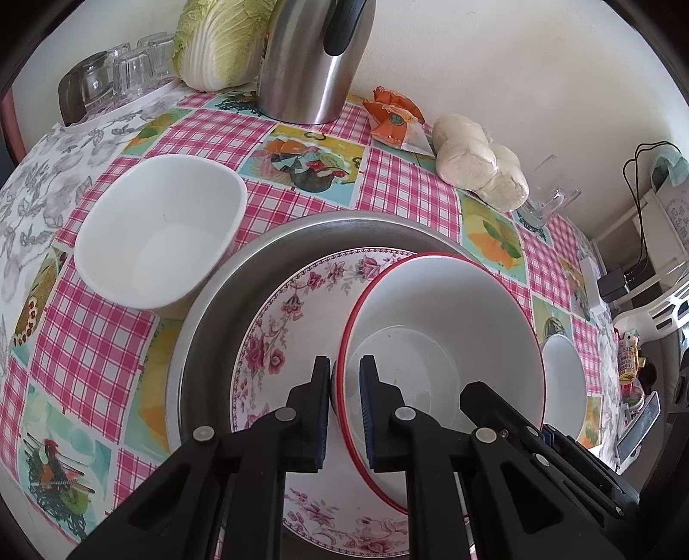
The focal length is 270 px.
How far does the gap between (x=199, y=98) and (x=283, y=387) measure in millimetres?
414

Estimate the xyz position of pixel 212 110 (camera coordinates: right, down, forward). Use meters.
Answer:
(-0.177, -0.250, 0.259)

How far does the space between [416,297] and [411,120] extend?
0.285m

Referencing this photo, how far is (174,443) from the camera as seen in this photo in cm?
8.3

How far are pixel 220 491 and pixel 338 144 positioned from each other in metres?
0.333

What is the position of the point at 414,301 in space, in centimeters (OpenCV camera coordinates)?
(3.8, 0.3, 13.7)

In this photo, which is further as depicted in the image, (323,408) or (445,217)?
(445,217)

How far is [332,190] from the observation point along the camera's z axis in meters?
0.245

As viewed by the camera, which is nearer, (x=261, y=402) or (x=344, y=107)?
(x=261, y=402)

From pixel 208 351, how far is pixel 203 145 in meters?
0.243

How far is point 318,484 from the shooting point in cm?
11.2

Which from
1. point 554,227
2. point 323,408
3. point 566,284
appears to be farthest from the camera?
point 554,227

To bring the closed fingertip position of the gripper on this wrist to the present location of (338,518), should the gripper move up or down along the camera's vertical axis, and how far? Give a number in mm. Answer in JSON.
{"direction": "down", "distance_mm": 80}

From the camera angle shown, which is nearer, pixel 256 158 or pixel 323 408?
pixel 323 408

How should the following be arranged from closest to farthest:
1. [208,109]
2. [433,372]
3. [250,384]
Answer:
1. [250,384]
2. [433,372]
3. [208,109]

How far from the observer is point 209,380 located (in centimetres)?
10.3

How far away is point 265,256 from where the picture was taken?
134 millimetres

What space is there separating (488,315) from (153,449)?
226mm

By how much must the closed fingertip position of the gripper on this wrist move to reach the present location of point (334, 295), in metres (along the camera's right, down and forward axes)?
(-0.005, -0.035, 0.025)

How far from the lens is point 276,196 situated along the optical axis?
224mm

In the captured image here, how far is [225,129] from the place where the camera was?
24.6 centimetres

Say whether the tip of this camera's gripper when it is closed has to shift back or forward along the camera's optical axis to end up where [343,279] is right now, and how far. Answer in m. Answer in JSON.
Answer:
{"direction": "forward", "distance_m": 0.026}

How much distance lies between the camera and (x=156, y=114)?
0.765ft

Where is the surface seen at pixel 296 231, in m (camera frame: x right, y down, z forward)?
(-0.026, -0.036, 0.145)

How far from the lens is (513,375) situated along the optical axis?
0.121m

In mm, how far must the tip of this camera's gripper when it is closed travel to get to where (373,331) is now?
27

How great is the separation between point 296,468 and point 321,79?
35.3 cm
